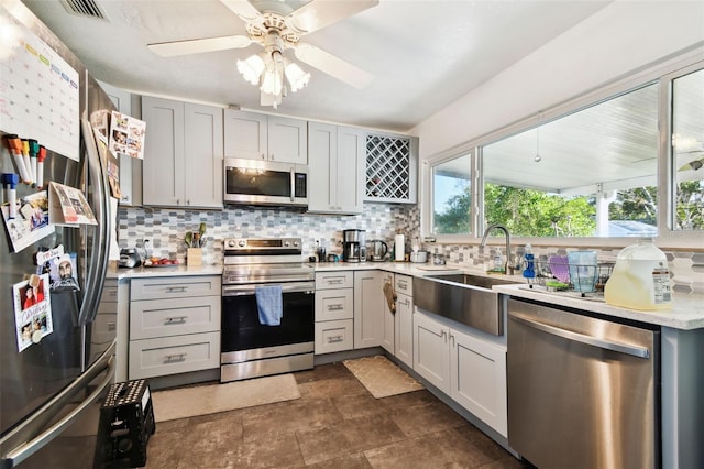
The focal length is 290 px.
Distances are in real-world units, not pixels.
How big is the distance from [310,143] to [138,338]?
2252mm

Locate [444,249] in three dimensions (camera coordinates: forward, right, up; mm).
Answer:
(3010, 949, -152)

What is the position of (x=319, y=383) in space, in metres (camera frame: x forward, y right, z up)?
(2.39, -0.26, -1.21)

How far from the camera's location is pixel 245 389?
230 cm

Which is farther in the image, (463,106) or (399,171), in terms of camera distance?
(399,171)

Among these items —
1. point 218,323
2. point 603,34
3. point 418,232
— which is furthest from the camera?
point 418,232

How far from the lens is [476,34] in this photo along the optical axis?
72.9 inches

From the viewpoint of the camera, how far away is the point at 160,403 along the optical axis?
210 cm

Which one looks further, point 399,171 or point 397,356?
point 399,171

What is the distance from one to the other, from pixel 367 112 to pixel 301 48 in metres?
1.60

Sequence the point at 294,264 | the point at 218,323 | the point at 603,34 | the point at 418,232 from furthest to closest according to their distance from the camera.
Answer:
1. the point at 418,232
2. the point at 294,264
3. the point at 218,323
4. the point at 603,34

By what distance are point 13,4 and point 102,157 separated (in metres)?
0.56

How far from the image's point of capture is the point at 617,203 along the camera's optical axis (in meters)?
1.70

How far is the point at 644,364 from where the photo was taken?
0.98 meters

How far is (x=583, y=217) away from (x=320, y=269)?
1.99 metres

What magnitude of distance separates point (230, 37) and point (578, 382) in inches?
88.1

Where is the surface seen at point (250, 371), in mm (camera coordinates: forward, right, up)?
(2457, -848, -1141)

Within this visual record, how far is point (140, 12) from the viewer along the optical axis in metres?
1.69

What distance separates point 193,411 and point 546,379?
2.14 meters

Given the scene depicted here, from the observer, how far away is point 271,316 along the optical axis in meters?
2.45

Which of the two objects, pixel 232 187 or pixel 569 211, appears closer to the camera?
pixel 569 211

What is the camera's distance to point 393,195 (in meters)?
3.43

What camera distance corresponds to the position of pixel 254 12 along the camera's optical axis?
53.6 inches
